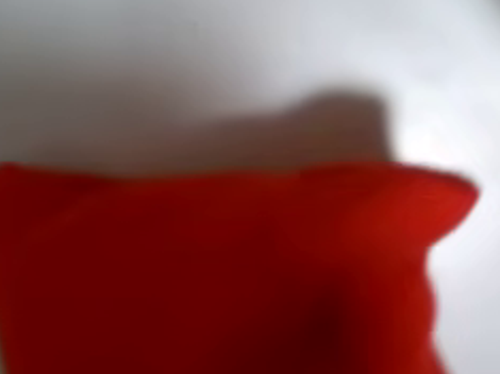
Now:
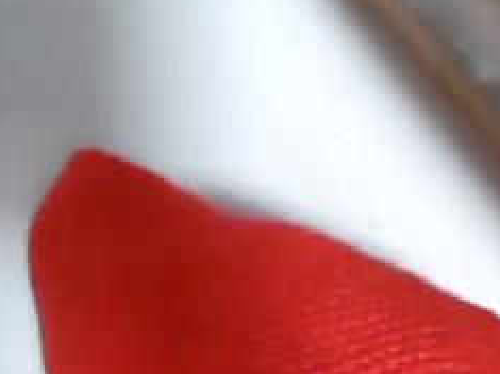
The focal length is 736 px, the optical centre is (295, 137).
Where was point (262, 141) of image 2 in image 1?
out of view
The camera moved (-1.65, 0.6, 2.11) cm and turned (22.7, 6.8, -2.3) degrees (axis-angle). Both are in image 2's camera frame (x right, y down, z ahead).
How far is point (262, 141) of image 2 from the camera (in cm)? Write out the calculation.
Same point in image 1: out of view, so can't triangulate
Depth by eye ≈ 10.2 cm
